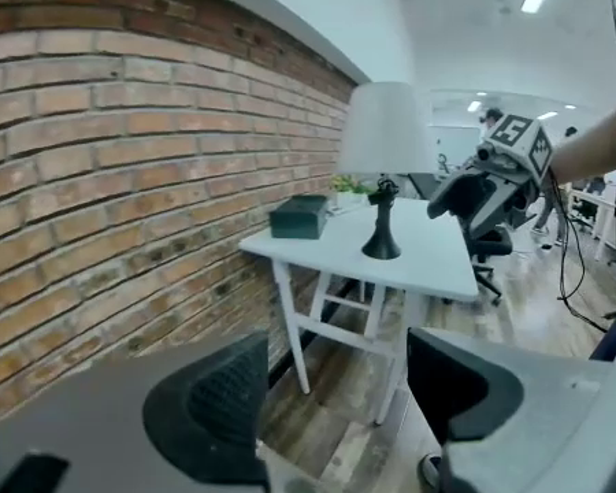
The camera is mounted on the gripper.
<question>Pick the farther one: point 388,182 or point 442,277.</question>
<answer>Seen from the camera, of point 388,182 and point 442,277 the further one is point 388,182.</answer>
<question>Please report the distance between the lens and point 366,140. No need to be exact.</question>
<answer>The distance from the camera to point 366,140 is 33 centimeters.</answer>
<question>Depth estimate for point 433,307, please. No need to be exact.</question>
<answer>The z-distance from the camera to point 433,307 is 130 centimeters.</answer>
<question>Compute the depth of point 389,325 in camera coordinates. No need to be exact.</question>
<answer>The distance from the camera to point 389,325 is 122 centimeters.</answer>
